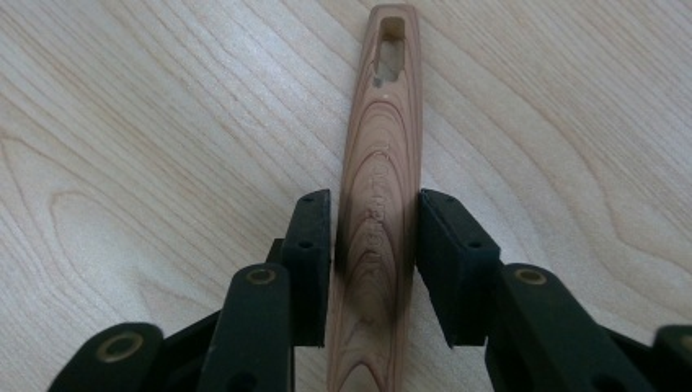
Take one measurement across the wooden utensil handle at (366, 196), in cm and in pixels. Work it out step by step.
True span ≈ 1.9 cm
Edge pixels: (341, 195), (414, 200)
Span in the image = √((414 − 341)² + (200 − 195)²) = 73 px
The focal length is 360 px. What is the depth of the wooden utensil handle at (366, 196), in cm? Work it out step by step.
Distance = focal length × true span ÷ span in the image = 360 × 1.9 ÷ 73 = 9.4 cm
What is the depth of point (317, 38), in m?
0.124
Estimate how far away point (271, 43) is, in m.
0.124
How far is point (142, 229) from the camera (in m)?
0.117
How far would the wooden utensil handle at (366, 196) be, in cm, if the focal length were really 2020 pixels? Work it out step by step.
Distance = focal length × true span ÷ span in the image = 2020 × 1.9 ÷ 73 = 52.6 cm
